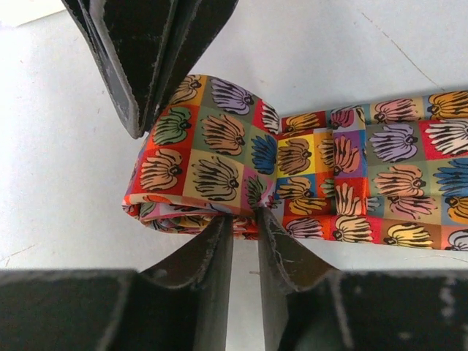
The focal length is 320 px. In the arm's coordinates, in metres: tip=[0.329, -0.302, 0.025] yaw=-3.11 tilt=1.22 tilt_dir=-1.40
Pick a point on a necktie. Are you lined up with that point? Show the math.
Necktie: at (420, 172)
Going straight down, the gripper lands at: (242, 213)
Error right in the image ~ 0.077 m
Error up in the image ~ 0.011 m
Image right, in the arm's axes = (cos(yaw), sin(yaw)) = (cos(-3.11), sin(-3.11)) = (-1.000, -0.032)
Image up, in the arm's axes = (-sin(yaw), cos(yaw)) = (0.032, -1.000)
Move = error right * image right + error up * image up = 0.077 * (-1.000, -0.032) + 0.011 * (0.032, -1.000) = (-0.077, -0.013) m
New position = tip + move = (0.329, -0.302) + (-0.077, -0.013) = (0.252, -0.315) m
Distance to move = sqrt((-0.077)**2 + (-0.013)**2) = 0.078 m
Lined up (within 0.02 m)? 0.078 >= 0.02, so no
